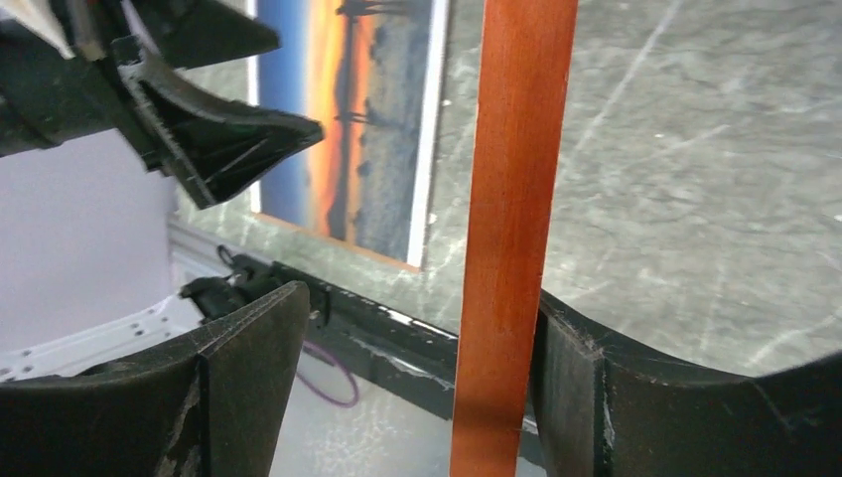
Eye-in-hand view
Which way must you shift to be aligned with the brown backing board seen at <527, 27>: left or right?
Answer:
Right!
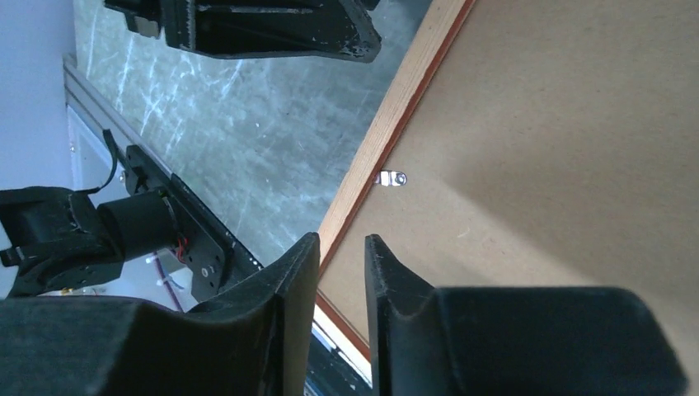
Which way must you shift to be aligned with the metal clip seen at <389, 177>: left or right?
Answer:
Right!
